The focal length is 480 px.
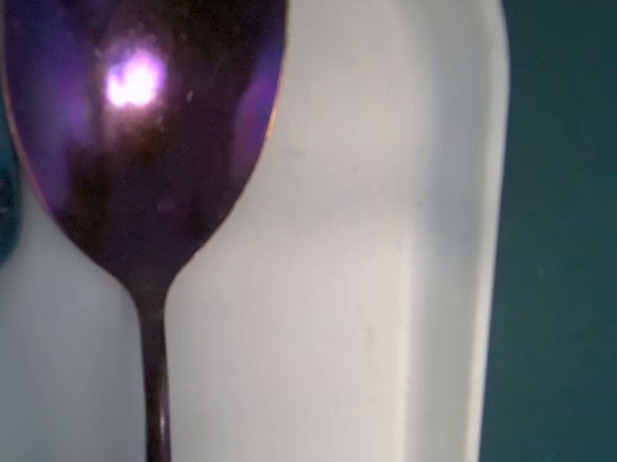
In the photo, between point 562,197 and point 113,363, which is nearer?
point 113,363

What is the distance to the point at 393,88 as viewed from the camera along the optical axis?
0.322ft

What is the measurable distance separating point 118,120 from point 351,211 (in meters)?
0.05

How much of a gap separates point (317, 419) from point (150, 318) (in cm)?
4.6

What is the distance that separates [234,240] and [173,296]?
1.5cm

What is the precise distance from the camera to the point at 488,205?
0.11 meters

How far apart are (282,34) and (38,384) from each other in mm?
67

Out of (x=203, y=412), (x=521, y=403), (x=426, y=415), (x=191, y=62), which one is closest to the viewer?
(x=191, y=62)

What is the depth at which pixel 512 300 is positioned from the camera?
129 millimetres

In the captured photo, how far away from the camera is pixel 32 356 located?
7.2 cm

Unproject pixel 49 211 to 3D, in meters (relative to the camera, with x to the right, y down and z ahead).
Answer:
(-0.038, -0.003, 0.065)

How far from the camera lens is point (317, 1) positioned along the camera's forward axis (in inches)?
3.47

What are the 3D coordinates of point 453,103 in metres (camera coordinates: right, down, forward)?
(0.025, -0.023, 0.107)

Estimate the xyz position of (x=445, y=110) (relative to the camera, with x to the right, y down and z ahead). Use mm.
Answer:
(24, -21, 106)

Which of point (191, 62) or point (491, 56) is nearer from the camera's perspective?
point (191, 62)

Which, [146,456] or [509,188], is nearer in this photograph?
[146,456]

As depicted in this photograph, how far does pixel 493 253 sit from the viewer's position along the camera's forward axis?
0.12m

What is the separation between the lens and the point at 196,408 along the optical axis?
0.09 m

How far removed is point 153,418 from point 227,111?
0.169 ft

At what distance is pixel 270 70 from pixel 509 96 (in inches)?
2.34

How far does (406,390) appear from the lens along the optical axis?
115 mm

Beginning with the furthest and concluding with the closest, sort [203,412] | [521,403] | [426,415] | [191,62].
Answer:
[521,403] → [426,415] → [203,412] → [191,62]

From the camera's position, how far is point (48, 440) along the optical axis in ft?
0.25
